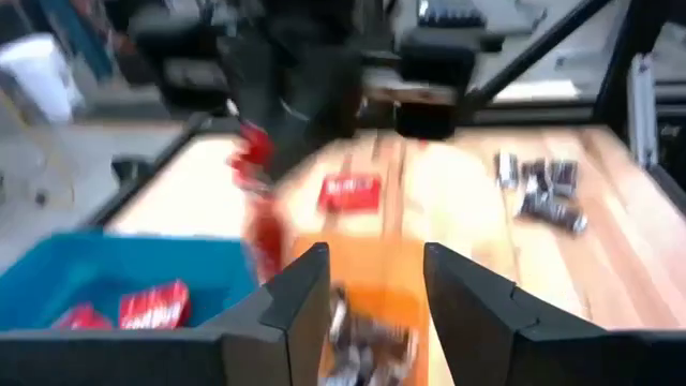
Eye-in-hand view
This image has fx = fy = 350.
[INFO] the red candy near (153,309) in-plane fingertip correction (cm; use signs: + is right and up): [-20.5, -17.1]
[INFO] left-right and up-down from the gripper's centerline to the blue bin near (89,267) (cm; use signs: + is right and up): [-31.5, -16.3]
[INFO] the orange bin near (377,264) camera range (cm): 34.2
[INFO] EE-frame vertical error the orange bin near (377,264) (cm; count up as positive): -12.4
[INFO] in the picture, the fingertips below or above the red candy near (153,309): above
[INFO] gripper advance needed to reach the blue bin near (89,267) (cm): 25.7
